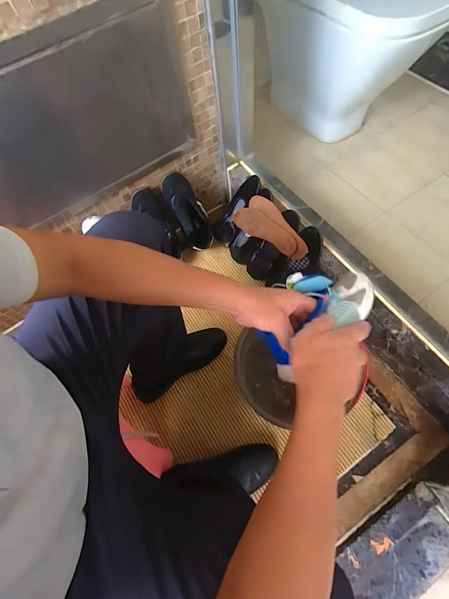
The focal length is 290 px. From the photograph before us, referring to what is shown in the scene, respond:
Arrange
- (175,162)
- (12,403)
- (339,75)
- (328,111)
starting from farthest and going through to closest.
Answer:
(328,111), (339,75), (175,162), (12,403)

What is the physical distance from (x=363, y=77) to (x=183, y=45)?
64.1 cm

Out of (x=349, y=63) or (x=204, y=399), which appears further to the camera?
(x=349, y=63)

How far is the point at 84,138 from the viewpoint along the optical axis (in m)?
0.692

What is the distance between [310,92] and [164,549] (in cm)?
136.6

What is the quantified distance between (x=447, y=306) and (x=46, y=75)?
114.8 cm

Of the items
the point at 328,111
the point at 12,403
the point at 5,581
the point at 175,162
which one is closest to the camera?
the point at 5,581

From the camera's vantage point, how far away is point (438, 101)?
125.1 cm

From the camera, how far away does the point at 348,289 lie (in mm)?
508

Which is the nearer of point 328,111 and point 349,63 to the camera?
point 349,63

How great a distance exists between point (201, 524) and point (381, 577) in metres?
0.541

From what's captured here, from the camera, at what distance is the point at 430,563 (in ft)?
2.002

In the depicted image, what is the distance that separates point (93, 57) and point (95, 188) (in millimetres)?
287

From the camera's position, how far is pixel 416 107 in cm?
124.0

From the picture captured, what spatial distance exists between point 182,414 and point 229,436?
0.141m

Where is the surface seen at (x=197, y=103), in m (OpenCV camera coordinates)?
(-0.073, -0.531, 0.785)

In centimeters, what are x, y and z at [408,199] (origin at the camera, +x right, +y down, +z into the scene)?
(65.5, -35.6, 103.1)

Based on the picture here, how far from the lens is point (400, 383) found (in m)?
0.780

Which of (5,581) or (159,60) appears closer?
(5,581)

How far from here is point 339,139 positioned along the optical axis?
1208 mm

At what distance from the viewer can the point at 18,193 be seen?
68.3 cm

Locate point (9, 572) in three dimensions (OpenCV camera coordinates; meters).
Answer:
(-0.143, 0.181, 0.192)

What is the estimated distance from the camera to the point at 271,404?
64.6 cm
